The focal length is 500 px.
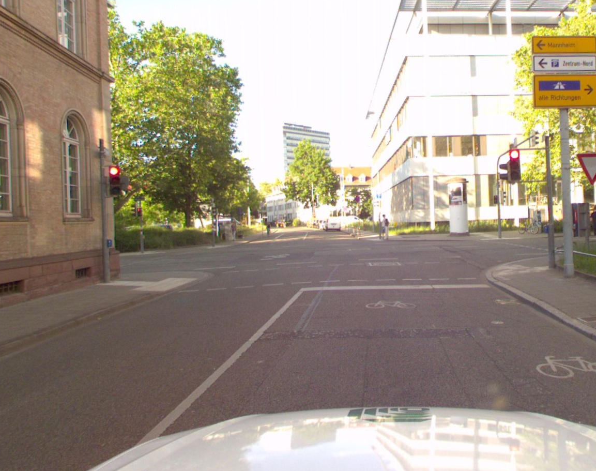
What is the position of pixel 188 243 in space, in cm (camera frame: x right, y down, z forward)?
(-740, 52, 3803)

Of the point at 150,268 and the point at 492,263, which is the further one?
the point at 150,268

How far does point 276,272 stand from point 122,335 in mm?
8057

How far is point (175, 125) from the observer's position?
105 feet

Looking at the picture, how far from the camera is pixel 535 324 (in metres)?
6.79

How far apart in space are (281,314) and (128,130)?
2982 centimetres

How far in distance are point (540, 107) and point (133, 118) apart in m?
25.9

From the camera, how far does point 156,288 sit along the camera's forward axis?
1407 cm

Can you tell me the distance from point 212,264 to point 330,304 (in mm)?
11846

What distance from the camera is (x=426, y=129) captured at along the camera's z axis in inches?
1788

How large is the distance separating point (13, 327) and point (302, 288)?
536 cm

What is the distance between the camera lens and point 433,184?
4172cm

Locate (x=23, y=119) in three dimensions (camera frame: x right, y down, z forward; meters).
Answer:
(-5.76, -2.50, 11.99)

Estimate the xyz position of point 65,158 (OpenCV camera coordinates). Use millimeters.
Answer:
(-5827, -1997, 14240)

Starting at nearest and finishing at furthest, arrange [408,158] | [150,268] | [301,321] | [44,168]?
1. [301,321]
2. [44,168]
3. [150,268]
4. [408,158]

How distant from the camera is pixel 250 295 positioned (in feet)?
36.9

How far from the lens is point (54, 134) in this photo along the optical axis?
1324cm

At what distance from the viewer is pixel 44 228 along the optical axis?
12742 mm

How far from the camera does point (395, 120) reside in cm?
5628

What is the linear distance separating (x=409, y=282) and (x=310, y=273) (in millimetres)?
3770

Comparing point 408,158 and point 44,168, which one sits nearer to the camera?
point 44,168

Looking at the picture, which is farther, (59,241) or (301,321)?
(59,241)

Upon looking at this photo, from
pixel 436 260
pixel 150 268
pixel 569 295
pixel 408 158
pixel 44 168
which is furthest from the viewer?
pixel 408 158
